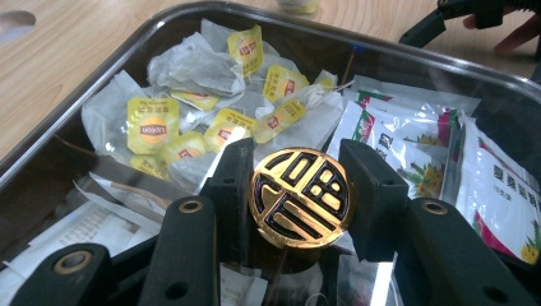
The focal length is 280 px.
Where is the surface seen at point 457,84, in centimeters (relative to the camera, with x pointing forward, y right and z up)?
(16.7, 11.4, 4.2)

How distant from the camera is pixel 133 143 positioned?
0.152m

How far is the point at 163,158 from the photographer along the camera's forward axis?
0.488ft

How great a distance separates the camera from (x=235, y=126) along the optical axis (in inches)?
6.55

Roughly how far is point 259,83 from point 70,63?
17.8 cm

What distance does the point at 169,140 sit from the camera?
154 mm

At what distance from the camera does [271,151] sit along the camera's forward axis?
14.3 cm

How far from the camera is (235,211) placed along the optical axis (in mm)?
74

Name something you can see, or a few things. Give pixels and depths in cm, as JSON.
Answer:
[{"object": "tin", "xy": [408, 54], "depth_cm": 16.5}, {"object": "round gold-and-black disc", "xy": [301, 195], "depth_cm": 8.0}]

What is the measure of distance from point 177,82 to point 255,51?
5.7cm

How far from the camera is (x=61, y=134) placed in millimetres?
135

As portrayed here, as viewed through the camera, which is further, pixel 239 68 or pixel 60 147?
pixel 239 68

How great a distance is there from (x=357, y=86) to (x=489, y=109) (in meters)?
0.080

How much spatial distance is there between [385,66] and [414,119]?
38 millimetres

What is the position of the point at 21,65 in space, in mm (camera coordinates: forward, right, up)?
(239, -217, 76)

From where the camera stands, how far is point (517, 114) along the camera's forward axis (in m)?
0.159

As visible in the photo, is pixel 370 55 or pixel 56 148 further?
pixel 370 55
